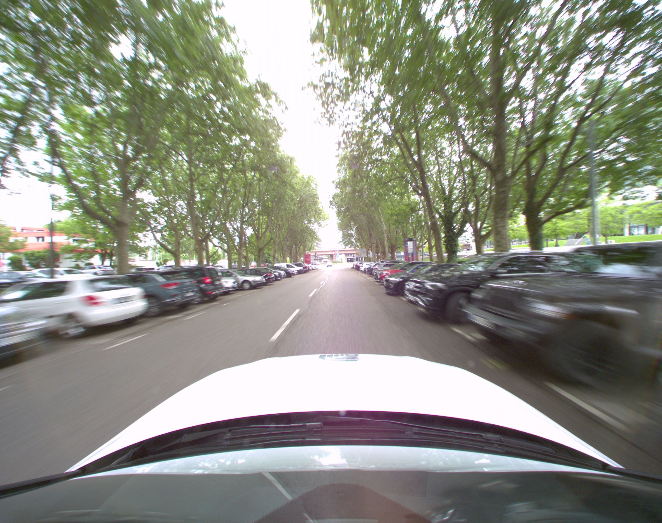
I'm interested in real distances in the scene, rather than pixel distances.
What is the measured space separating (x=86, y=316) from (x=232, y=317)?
129 inches

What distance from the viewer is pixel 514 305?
11.7ft

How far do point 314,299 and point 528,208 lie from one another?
18278mm

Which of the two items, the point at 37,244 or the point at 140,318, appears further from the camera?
the point at 37,244

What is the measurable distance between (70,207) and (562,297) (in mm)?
32208

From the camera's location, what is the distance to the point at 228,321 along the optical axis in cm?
683

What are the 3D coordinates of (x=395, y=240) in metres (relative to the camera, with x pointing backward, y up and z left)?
(-61.83, 4.71, -14.93)

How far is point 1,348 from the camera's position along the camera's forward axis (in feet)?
13.6

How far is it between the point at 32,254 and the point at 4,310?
44.5 metres

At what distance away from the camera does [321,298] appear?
10.4 meters

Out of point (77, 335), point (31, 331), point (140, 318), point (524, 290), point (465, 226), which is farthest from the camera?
point (465, 226)

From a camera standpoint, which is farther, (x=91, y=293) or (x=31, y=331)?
(x=91, y=293)

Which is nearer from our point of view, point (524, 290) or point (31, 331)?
point (524, 290)

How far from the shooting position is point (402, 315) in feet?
22.4

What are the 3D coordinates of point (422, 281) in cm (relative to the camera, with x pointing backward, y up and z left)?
(-635, -54, -223)

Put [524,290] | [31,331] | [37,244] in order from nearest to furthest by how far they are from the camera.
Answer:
[524,290] < [31,331] < [37,244]

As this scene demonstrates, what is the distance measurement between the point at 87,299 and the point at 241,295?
7.31m

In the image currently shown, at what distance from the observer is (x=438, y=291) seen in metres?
5.99

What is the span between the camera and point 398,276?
35.8 ft

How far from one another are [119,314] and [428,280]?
8.03m

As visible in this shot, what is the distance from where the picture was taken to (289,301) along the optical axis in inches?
393

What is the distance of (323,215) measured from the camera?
6252 cm

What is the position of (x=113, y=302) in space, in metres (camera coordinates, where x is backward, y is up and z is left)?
(-6.40, -1.09, 5.73)
